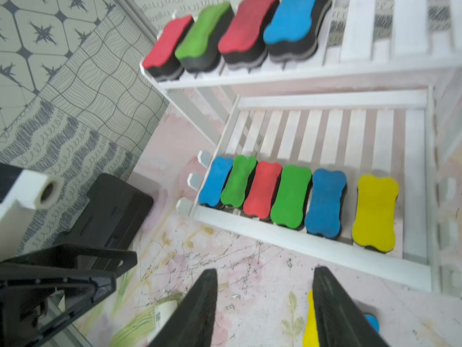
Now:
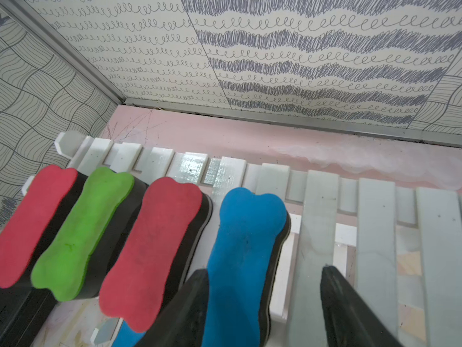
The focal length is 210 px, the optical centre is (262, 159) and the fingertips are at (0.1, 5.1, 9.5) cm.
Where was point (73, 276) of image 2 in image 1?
[199, 44]
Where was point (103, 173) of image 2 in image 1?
[207, 10]
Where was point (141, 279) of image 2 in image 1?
[243, 31]
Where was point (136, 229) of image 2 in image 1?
[236, 17]
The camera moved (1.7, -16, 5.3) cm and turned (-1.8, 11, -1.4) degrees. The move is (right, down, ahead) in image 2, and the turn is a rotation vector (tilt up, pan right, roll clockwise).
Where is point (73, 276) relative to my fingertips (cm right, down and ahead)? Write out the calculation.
Same point in image 1: (199, 44)
Lens distortion: small, but non-square pixels can throw off triangulation
Depth by eye ~ 11.4 cm
Right of the camera ~ -10.3 cm
Down from the camera ~ 5.9 cm
From the fingertips = (right, down, depth) - fingertips = (-10.3, 5.9, 11.4) - (0.1, 5.1, 9.5) = (-10.4, 0.8, 1.9) cm
If I closed now, would that point be between the fingertips? no
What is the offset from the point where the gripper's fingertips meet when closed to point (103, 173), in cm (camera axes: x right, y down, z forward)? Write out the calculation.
Same point in image 1: (207, 10)
Lens distortion: small, but non-square pixels can throw off triangulation
Depth by eye ~ 14.1 cm
Right of the camera = (x - centre x) * depth / focal length = (103 - 262) * 14.1 / 210 = -10.7 cm
Down from the camera = (y - centre y) * depth / focal length = (173 - 159) * 14.1 / 210 = 0.9 cm
From the fingertips = (right, down, depth) - fingertips = (-10.7, 0.9, 14.1) - (0.1, 5.1, 9.5) = (-10.8, -4.2, 4.6) cm
If I closed now, would that point be between the fingertips? no
